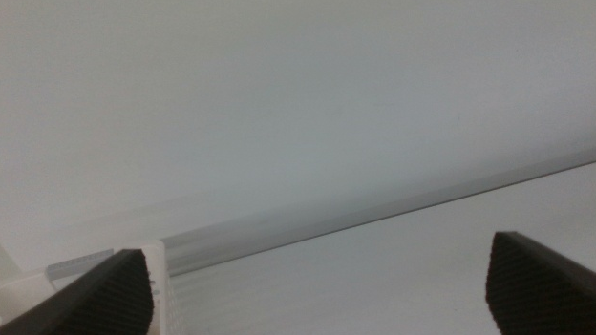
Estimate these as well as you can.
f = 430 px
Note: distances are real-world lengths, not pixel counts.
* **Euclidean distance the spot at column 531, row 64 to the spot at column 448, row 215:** 24.6 centimetres
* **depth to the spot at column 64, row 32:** 46.9 centimetres
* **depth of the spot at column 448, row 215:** 65.0 centimetres
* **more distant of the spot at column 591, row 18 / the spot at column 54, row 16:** The spot at column 591, row 18
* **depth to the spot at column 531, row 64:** 61.2 centimetres
